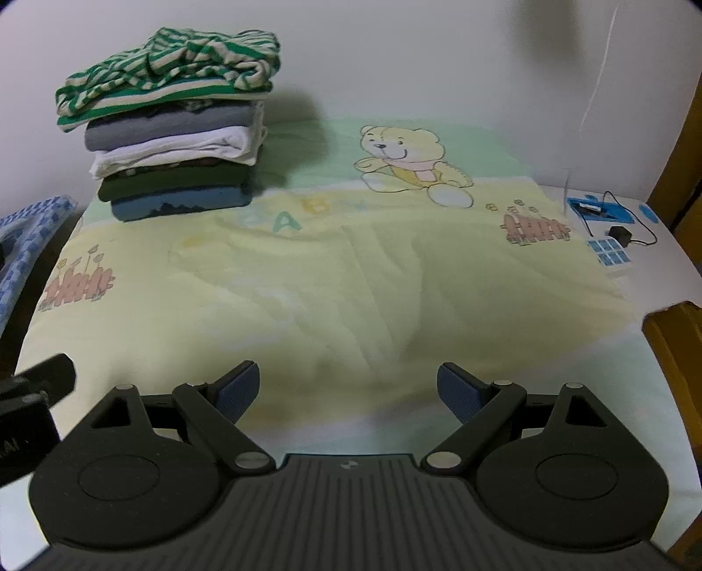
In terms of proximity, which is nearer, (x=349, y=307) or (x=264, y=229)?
(x=349, y=307)

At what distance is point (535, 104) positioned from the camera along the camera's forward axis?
0.575 metres

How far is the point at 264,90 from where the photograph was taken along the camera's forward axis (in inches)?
10.88

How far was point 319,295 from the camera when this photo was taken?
0.309 metres

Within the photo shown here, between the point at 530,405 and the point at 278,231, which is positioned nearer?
the point at 530,405

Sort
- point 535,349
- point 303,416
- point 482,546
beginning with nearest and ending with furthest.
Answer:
1. point 482,546
2. point 303,416
3. point 535,349

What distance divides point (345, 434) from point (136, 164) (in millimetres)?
354

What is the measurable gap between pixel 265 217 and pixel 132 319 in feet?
0.645

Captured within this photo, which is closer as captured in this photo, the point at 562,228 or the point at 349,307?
the point at 349,307

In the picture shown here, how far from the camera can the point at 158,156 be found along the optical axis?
0.300 m

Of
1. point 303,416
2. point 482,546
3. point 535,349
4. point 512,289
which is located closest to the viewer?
point 482,546

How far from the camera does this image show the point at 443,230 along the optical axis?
38.0 cm

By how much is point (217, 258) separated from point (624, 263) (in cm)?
75.3

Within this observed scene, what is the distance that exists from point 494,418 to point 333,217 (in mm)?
341

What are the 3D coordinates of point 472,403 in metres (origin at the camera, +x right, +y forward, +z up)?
(0.041, 0.101, -0.040)

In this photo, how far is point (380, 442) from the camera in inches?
8.77

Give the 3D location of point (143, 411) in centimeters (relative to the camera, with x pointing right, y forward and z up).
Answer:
(-5.3, 6.7, -3.2)

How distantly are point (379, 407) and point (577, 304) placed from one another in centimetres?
26.4

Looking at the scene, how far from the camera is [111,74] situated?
0.719 ft

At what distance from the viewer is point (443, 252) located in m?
0.355

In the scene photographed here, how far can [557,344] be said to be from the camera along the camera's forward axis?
11.05 inches

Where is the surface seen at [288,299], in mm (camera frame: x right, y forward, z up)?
(-59, 305, -12)

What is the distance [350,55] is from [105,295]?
1.746ft
